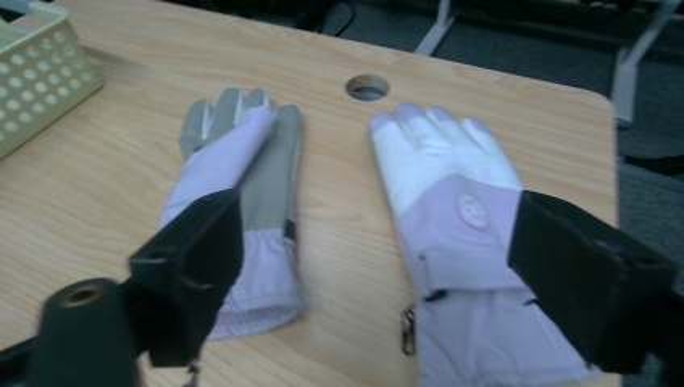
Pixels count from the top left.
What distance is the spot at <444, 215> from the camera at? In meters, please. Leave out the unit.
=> 0.245
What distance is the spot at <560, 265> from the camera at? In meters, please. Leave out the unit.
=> 0.074
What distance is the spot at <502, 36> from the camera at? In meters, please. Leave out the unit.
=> 1.576
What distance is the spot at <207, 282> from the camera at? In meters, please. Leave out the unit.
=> 0.072
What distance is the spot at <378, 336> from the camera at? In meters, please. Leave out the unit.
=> 0.234
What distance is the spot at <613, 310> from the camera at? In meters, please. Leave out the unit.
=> 0.062
